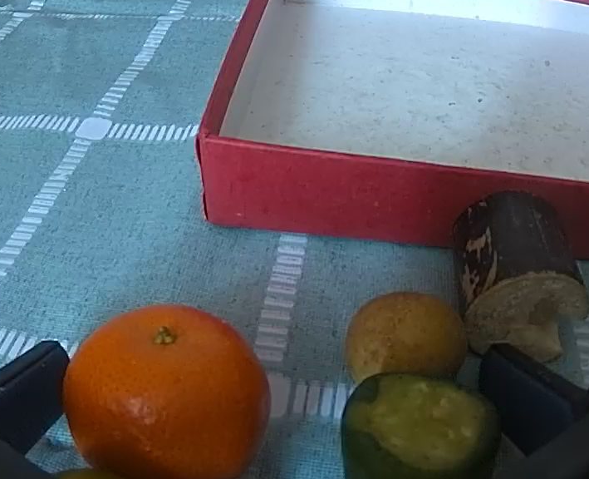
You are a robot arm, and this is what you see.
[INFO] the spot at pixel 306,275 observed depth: 7.2 in
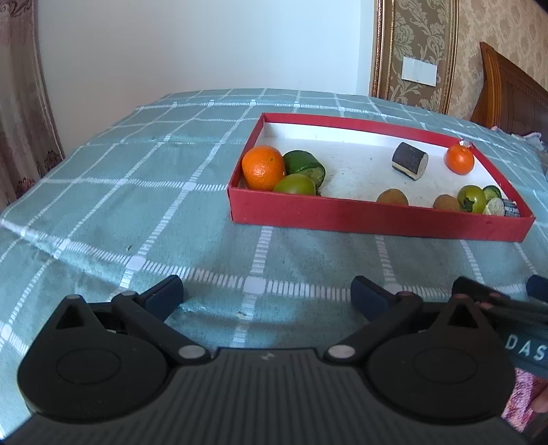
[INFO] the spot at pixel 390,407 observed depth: 1.5 in
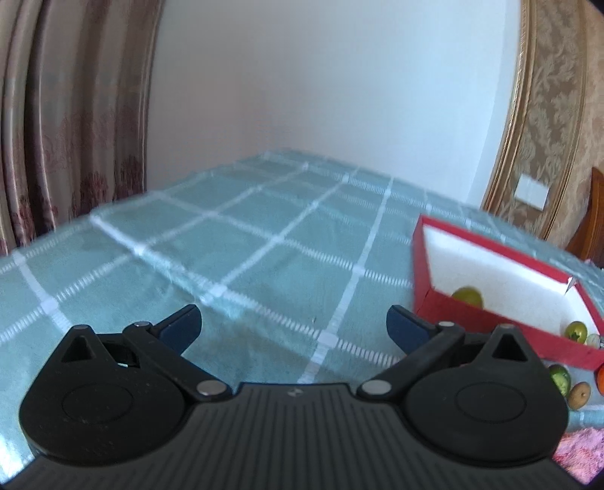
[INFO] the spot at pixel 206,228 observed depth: 11.3 in
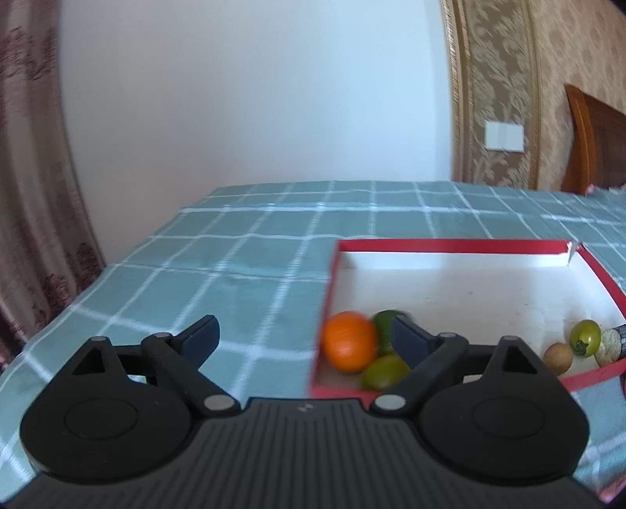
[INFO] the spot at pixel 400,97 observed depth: 29.5 in
